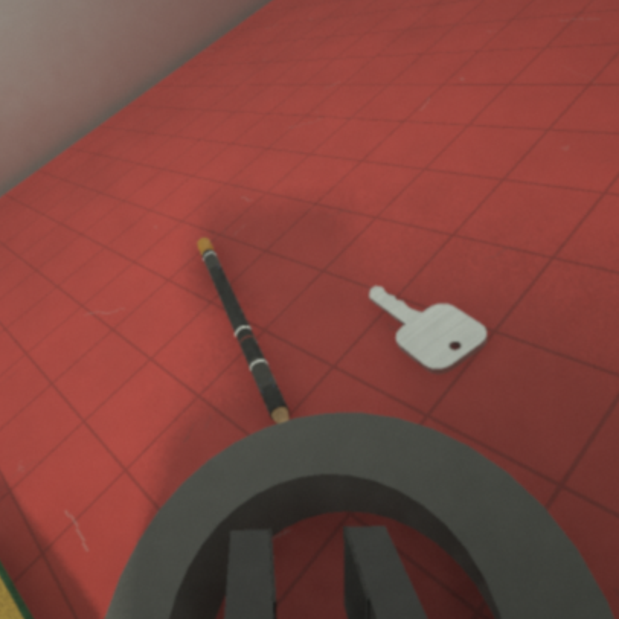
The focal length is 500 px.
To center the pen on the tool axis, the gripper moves 0.6 inches to the left and 1.3 inches up.
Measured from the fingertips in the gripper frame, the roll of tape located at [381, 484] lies 0.8 inches to the right, 0.5 inches up and 0.6 inches forward.
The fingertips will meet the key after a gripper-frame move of 2.0 inches to the right, 1.6 inches up and 2.9 inches forward.
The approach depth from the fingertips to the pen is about 4.0 inches.
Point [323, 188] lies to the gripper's right.
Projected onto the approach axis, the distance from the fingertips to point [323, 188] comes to 7.2 inches.
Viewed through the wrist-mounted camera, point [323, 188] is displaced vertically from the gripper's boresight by 3.9 inches up.
